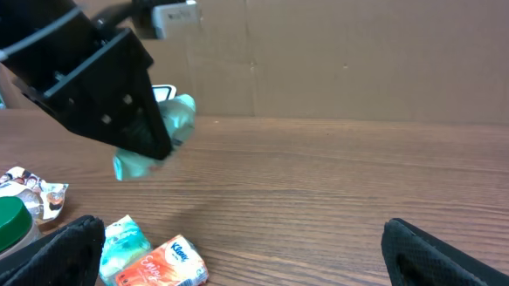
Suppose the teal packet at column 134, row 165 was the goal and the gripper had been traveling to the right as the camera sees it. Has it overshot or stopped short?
Overshot.
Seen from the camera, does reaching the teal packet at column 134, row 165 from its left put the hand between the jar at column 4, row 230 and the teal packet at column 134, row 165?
Yes.
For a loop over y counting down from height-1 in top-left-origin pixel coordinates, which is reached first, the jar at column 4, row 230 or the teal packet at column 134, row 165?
The jar.
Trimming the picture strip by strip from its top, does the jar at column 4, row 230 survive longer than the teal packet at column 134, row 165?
Yes.
